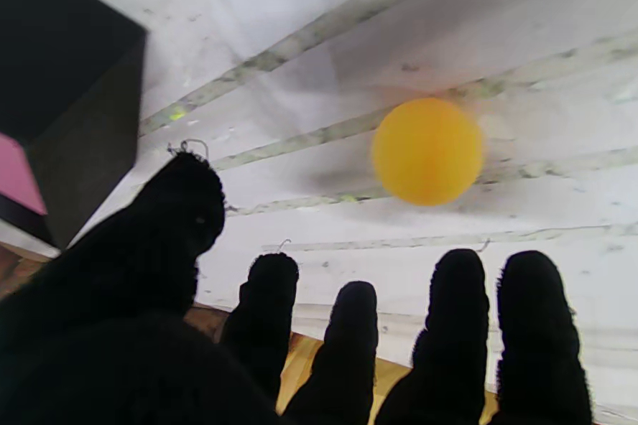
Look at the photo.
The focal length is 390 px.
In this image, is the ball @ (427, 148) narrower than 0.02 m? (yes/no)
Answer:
no
